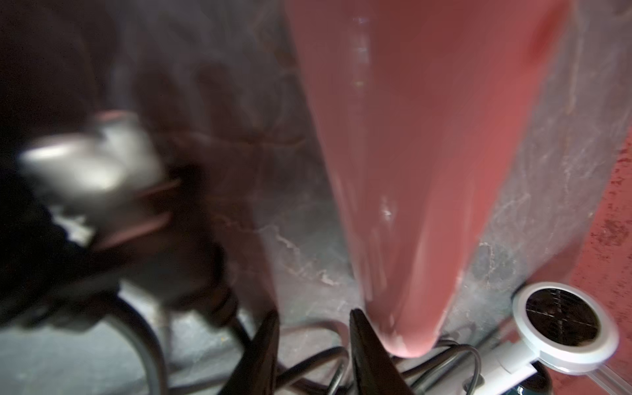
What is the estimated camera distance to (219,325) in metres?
0.084

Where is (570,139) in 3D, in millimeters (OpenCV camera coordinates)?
(148, -30, 127)

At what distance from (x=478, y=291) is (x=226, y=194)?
0.707ft

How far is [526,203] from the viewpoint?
0.470ft

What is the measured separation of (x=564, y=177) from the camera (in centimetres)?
14.8

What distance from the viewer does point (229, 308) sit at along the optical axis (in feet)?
0.271

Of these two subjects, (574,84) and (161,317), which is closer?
(161,317)

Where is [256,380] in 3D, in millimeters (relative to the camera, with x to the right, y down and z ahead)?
(-16, 48, 62)

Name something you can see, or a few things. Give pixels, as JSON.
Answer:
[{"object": "pink dryer", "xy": [427, 170]}]

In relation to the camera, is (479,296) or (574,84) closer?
(574,84)

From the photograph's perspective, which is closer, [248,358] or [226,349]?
[248,358]

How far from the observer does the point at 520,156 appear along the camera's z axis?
0.114 m

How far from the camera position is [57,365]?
0.066 metres

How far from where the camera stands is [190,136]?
5.2 centimetres

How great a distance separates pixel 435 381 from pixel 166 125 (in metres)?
0.378

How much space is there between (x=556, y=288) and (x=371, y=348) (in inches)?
9.89

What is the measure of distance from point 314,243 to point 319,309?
4.1 cm

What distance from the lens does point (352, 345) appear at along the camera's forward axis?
9.4 cm
